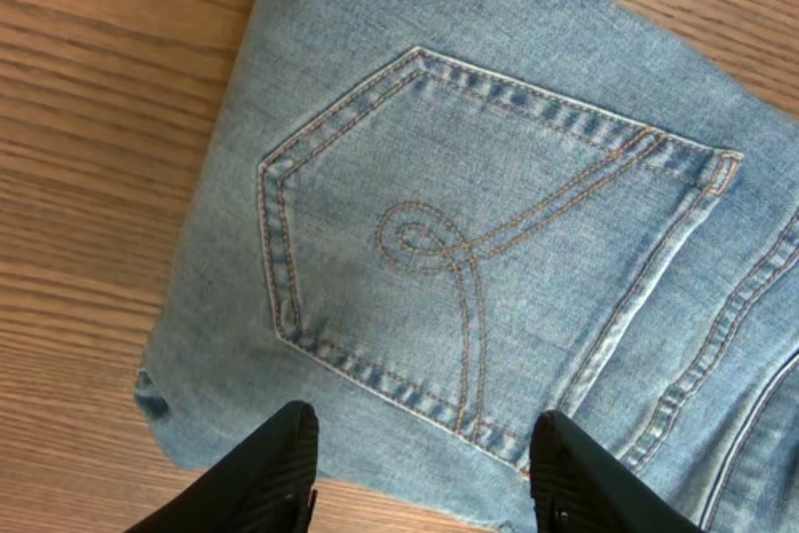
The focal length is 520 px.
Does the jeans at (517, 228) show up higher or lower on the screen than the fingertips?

Higher

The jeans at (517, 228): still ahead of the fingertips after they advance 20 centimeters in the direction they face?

No

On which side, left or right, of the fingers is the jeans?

Right

